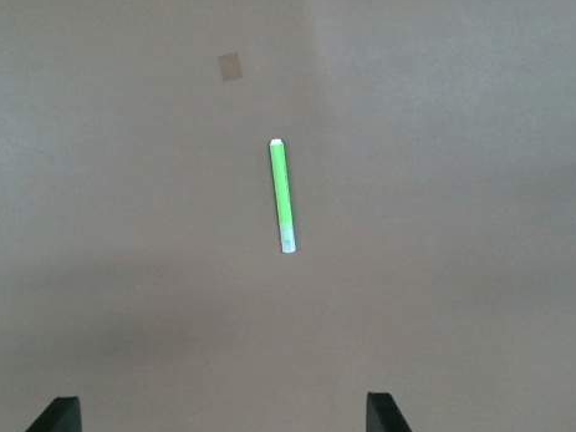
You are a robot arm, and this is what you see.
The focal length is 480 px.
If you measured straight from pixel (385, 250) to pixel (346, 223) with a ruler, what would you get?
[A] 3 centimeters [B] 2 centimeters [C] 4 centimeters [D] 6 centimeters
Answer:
[D] 6 centimeters
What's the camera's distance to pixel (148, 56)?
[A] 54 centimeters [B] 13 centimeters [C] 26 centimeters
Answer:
[A] 54 centimeters
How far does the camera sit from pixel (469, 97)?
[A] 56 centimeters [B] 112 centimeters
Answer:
[A] 56 centimeters
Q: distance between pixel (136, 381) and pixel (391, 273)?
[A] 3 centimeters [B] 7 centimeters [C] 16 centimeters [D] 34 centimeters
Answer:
[D] 34 centimeters
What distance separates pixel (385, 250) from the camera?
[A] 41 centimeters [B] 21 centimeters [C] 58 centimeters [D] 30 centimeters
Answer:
[C] 58 centimeters
